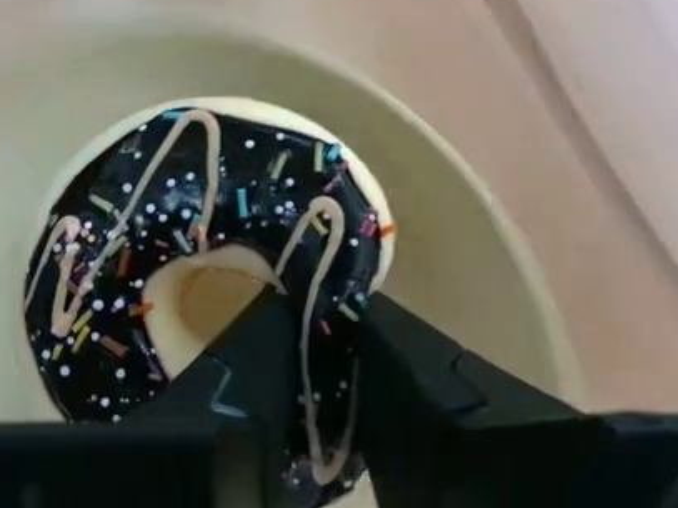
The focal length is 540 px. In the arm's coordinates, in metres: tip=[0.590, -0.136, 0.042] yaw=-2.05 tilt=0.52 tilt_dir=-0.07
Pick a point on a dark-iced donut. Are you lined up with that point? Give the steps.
Dark-iced donut: at (204, 282)
Spot straight below the gripper: (327, 309)
Error right in the image ≈ -0.023 m
Error up in the image ≈ 0.005 m
Image right, in the arm's axes = (cos(yaw), sin(yaw)) = (cos(-2.05), sin(-2.05)) = (-0.461, -0.887)
Image up, in the arm's axes = (-sin(yaw), cos(yaw)) = (0.887, -0.461)
Move = error right × image right + error up × image up = -0.023 × (-0.461, -0.887) + 0.005 × (0.887, -0.461) = (0.015, 0.018) m
Goal = tip + move = (0.590, -0.136) + (0.015, 0.018) = (0.605, -0.118) m
Length of the move = √(0.015² + 0.018²) = 0.023 m
Lined up (within 0.02 m)? 0.023 ≥ 0.02, so no
